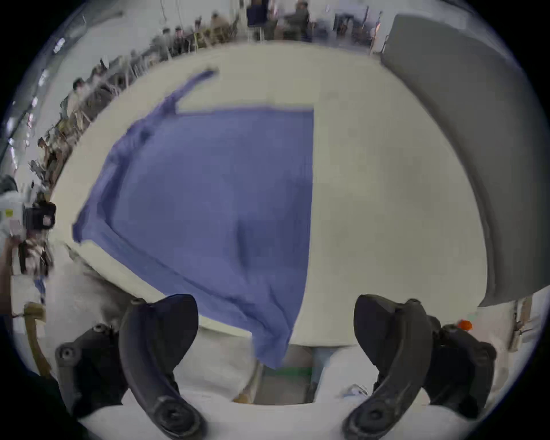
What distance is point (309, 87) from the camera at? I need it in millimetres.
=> 361 millimetres.
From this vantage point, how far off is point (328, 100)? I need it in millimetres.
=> 336 millimetres.
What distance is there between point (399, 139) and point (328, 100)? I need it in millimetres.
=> 208 millimetres.
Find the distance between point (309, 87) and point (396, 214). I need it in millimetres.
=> 409 millimetres.
